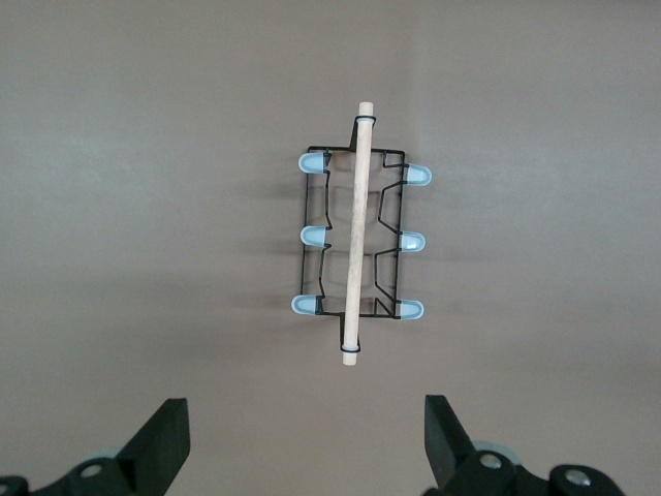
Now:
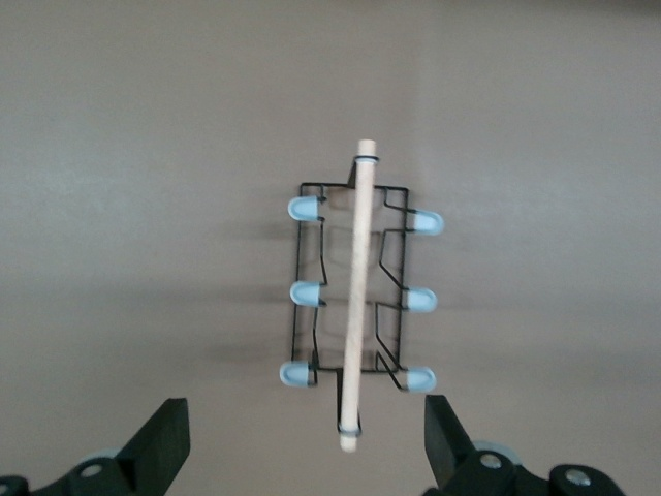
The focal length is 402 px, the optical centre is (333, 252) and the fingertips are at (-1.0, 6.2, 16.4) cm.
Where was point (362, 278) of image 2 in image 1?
[362, 220]
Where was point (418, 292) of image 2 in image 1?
[410, 235]
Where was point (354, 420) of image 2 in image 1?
[354, 339]
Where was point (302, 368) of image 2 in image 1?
[310, 299]
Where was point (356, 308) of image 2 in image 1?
[357, 246]
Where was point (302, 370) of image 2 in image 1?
[310, 301]
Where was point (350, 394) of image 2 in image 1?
[351, 317]
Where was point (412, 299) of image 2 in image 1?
[405, 240]
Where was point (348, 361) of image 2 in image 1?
[350, 291]
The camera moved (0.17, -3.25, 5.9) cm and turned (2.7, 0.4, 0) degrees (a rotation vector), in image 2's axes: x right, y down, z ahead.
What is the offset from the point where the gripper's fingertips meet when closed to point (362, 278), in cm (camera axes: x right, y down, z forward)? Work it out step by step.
In image 1: (362, 220)
Lens distortion: small
With the camera's turn undone = (362, 220) rotated by (-2.7, -0.4, 0) degrees = (359, 239)
Parallax in y = 239 - 278 = -39 px
Pixels from centre = 239 - 252 = -13 px
Depth = (focal length * move down - pixels from centre * move ahead) / parallax = (402 * (-3.25) - (-13) * 5.9) / (-39) = (-1306.5 - (-76.7)) / (-39) = -1229.8 / (-39) = 31.5 cm
Right of the camera = (x - centre x) * depth / focal length = (362 - 333) * 31.5 / 402 = 2.3 cm
Down from the camera = (y - centre y) * depth / focal length = (278 - 252) * 31.5 / 402 = 2.0 cm
From the fingertips = (right, down, depth) - fingertips = (2.3, 2.0, 31.5) - (-1.0, 6.2, 16.4) = (3.3, -4.2, 15.1) cm
Is that point where the fingertips would close? no
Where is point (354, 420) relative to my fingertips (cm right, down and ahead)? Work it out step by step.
In image 1: (354, 339)
Lens distortion: small
With the camera's turn undone = (354, 339) rotated by (-2.7, -0.4, 0) degrees = (351, 359)
Parallax in y = 359 - 420 = -61 px
Pixels from centre = 359 - 252 = 107 px
Depth = (focal length * move down - pixels from centre * move ahead) / parallax = (402 * (-3.25) - 107 * 5.9) / (-61) = (-1306.5 - 631.3) / (-61) = -1937.8 / (-61) = 31.8 cm
Right of the camera = (x - centre x) * depth / focal length = (354 - 333) * 31.8 / 402 = 1.7 cm
Down from the camera = (y - centre y) * depth / focal length = (420 - 252) * 31.8 / 402 = 13.3 cm
From the fingertips = (right, down, depth) - fingertips = (1.7, 13.3, 31.8) - (-1.0, 6.2, 16.4) = (2.7, 7.1, 15.4) cm
Is that point where the fingertips would close? no
